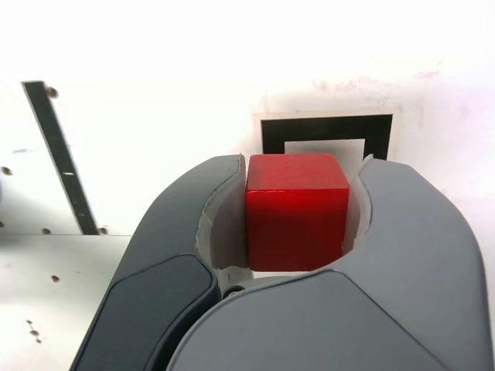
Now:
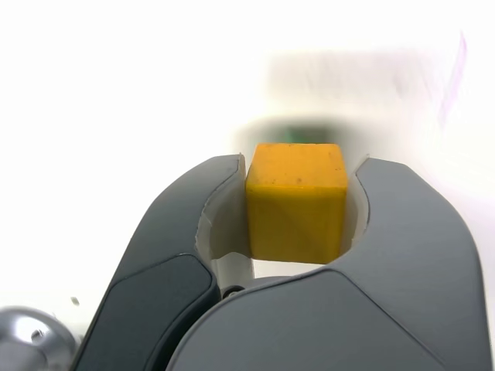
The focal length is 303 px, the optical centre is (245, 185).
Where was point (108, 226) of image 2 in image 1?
out of view
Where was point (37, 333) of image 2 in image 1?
out of view
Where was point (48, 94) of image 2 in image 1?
out of view
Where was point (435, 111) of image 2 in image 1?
out of view
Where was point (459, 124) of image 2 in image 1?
out of view
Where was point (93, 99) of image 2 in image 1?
out of view
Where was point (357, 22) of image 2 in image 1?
out of view
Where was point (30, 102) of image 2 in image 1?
out of view
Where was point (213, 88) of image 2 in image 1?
out of view
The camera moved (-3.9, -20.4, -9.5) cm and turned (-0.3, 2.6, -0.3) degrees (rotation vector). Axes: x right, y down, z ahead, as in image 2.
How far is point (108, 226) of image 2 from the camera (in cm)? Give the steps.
Same point in image 1: out of view, so can't triangulate
Depth by eye ≈ 28.5 cm
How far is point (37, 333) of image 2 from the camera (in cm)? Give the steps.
Same point in image 1: out of view, so can't triangulate
Depth by eye ≈ 34.2 cm
